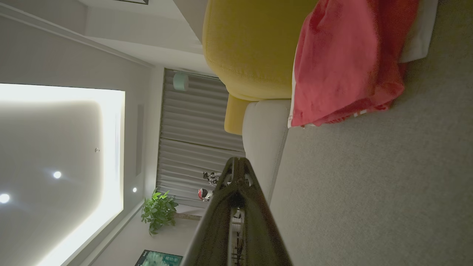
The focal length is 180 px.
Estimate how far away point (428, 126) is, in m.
0.135
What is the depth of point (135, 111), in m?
3.397
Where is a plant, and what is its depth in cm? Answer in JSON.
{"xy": [159, 212], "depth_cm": 343.1}
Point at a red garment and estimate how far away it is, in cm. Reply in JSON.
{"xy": [343, 59], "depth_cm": 16.6}
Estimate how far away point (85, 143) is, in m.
2.394
